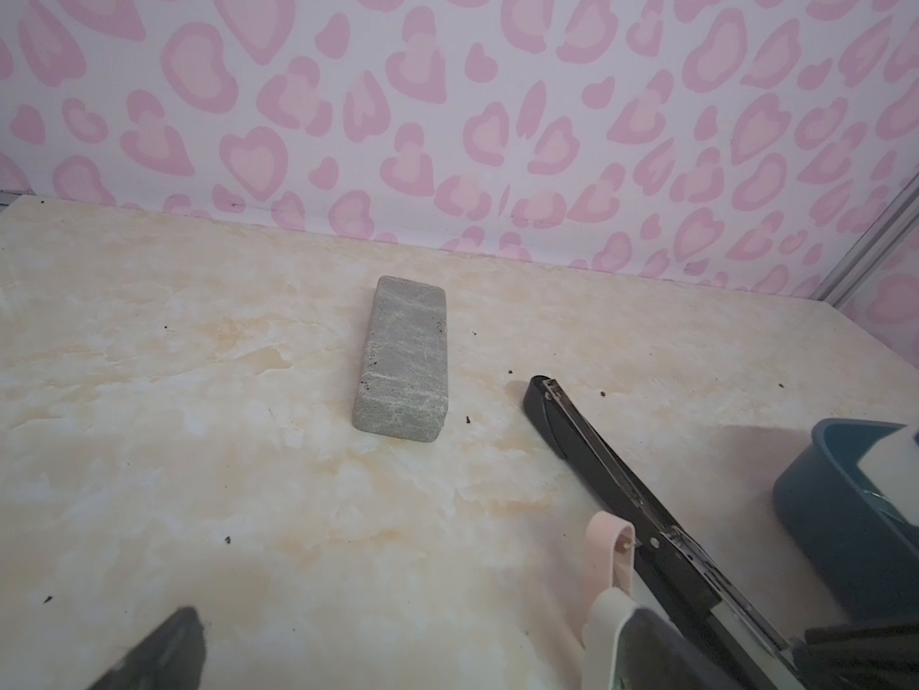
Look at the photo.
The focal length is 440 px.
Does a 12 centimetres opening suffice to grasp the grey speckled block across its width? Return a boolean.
true
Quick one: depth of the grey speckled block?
30.9 centimetres
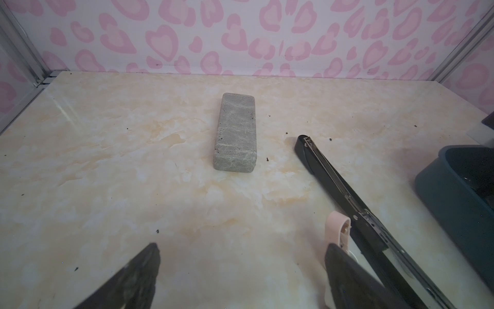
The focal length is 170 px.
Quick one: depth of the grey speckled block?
26.4 centimetres
